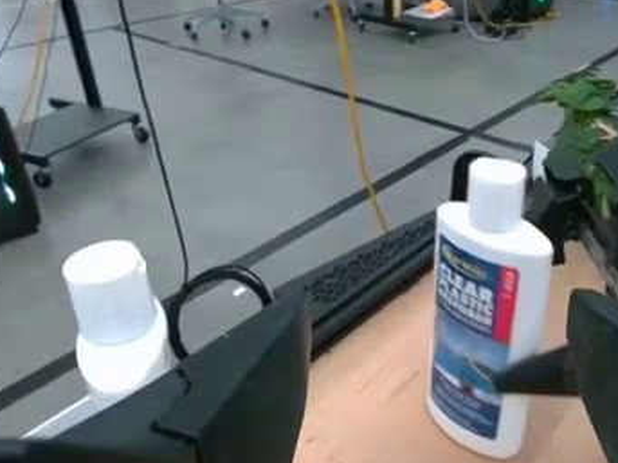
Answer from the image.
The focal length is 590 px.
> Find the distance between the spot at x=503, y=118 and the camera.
300.8 centimeters
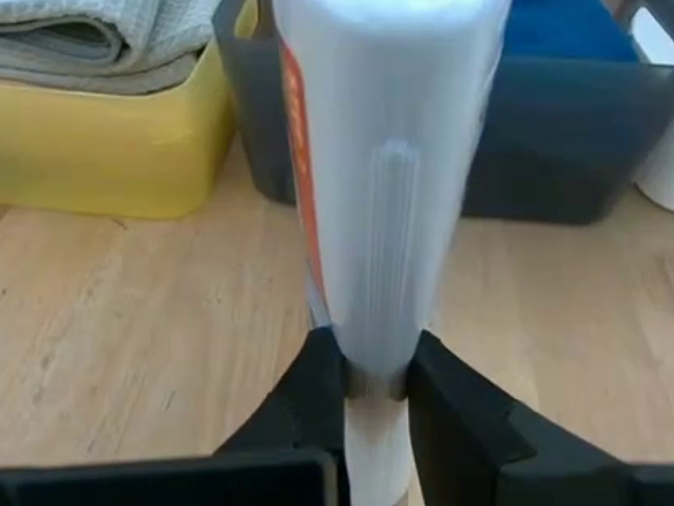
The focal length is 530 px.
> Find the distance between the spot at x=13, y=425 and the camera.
14.9 centimeters
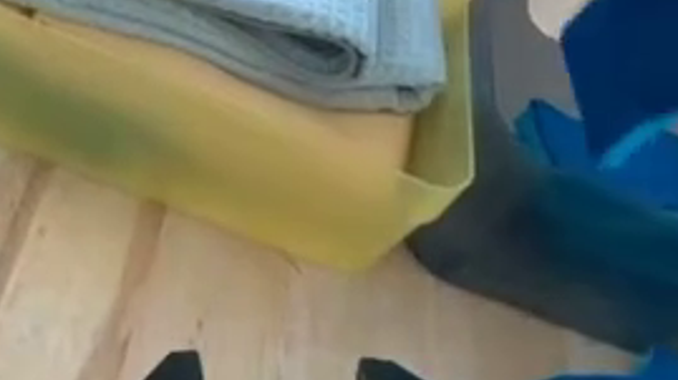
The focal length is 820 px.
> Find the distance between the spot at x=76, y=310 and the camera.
27.5 centimeters
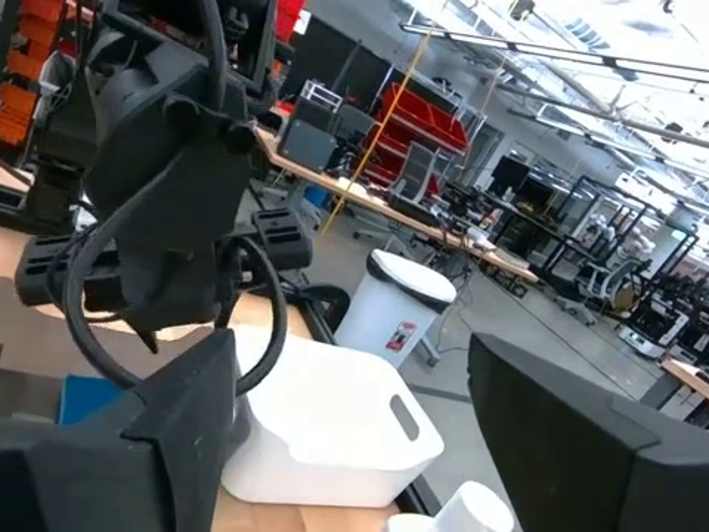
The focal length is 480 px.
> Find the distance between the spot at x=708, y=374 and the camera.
224.9 centimeters
